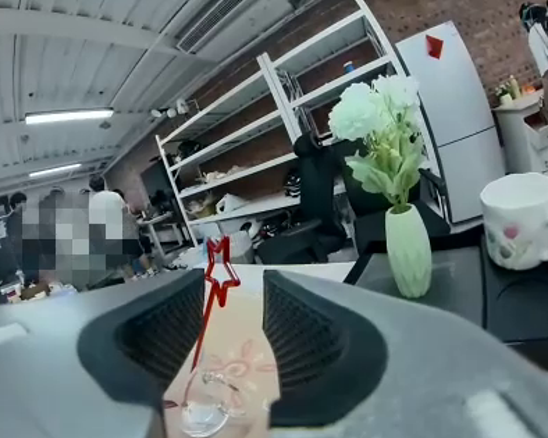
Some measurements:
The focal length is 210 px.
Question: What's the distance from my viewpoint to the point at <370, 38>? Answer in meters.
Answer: 1.53 m.

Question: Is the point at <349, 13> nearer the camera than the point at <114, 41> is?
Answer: No.

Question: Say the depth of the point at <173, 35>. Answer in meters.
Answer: 1.62 m.

